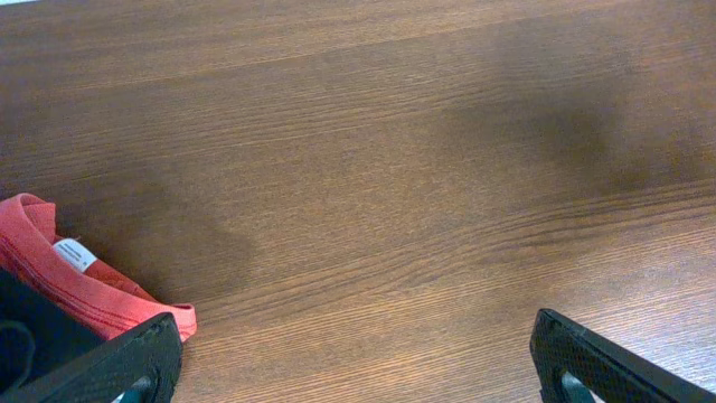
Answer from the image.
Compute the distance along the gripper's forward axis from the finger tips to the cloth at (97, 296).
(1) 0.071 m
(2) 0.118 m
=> 2
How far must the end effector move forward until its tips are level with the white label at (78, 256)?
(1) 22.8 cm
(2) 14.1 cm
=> 2
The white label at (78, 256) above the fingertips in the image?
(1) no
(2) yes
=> 2
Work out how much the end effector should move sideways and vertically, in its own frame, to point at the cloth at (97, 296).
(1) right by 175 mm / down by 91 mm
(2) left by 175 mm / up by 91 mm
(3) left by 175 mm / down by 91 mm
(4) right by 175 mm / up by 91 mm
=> 3
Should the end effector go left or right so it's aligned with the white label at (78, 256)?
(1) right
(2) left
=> 2
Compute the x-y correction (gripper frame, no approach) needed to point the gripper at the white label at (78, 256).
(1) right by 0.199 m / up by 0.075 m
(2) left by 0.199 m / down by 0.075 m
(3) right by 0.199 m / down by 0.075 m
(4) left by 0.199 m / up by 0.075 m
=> 2
